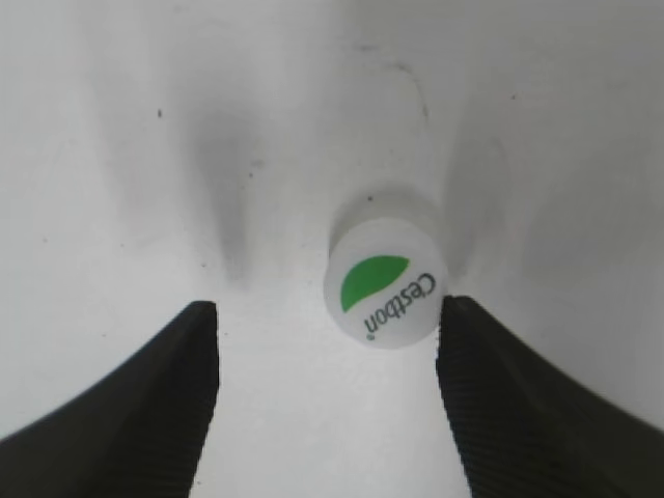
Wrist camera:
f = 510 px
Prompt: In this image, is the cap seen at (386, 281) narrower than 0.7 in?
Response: nope

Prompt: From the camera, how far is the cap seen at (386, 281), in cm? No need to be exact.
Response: 12

